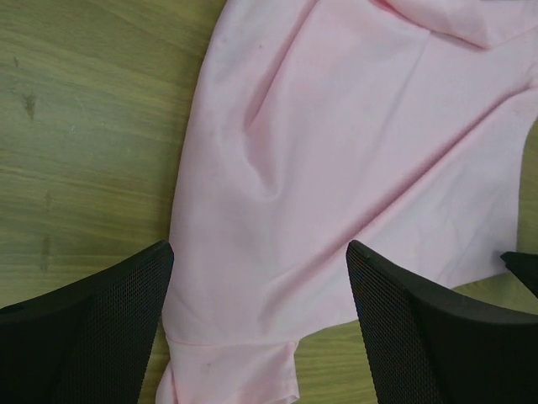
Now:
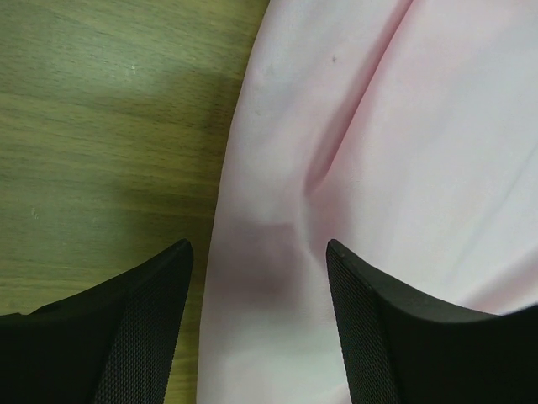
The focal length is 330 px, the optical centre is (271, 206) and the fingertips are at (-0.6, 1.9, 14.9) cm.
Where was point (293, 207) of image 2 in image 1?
[237, 133]
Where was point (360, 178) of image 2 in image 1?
[279, 120]
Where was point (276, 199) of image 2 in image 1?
[225, 127]
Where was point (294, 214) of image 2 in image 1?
[237, 138]
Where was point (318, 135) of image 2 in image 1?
[251, 90]
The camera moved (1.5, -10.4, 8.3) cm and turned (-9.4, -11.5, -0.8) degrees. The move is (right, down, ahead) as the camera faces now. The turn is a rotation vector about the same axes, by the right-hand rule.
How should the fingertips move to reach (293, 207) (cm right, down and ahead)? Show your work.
Match in image 1: (237, 133)
Lens distortion: small
Corrected for the turn = (237, 133) rotated by (9.4, 11.5, 0.8) degrees = (305, 73)
Parallax in y = 73 − 207 = -134 px
Pixels from centre = 73 − 206 = -133 px
Depth = (focal length × move down − pixels from centre × move ahead) ÷ parallax = (330 × (-10.4) − (-133) × 8.3) ÷ (-134) = (-3432 − (-1103.9)) ÷ (-134) = -2328.1 ÷ (-134) = 17.4 cm
Right of the camera = (x − centre x) × depth ÷ focal length = (293 − 271) × 17.4 ÷ 330 = 1.2 cm
Down from the camera = (y − centre y) × depth ÷ focal length = (207 − 206) × 17.4 ÷ 330 = 0.1 cm
Offset = (right, down, depth) − fingertips = (1.2, 0.1, 17.4) − (-0.6, 1.9, 14.9) = (1.8, -1.8, 2.5) cm
Between the fingers? no
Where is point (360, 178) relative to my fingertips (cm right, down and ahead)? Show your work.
Match in image 1: (279, 120)
Lens distortion: small
Corrected for the turn = (279, 120) rotated by (9.4, 11.5, 0.8) degrees = (351, 56)
Parallax in y = 56 − 178 = -122 px
Pixels from centre = 56 − 206 = -150 px
Depth = (focal length × move down − pixels from centre × move ahead) ÷ parallax = (330 × (-10.4) − (-150) × 8.3) ÷ (-122) = (-3432 − (-1245)) ÷ (-122) = -2187 ÷ (-122) = 17.9 cm
Right of the camera = (x − centre x) × depth ÷ focal length = (360 − 271) × 17.9 ÷ 330 = 4.8 cm
Down from the camera = (y − centre y) × depth ÷ focal length = (178 − 206) × 17.9 ÷ 330 = -1.5 cm
Offset = (right, down, depth) − fingertips = (4.8, -1.5, 17.9) − (-0.6, 1.9, 14.9) = (5.4, -3.4, 3.0) cm
Between the fingers? no
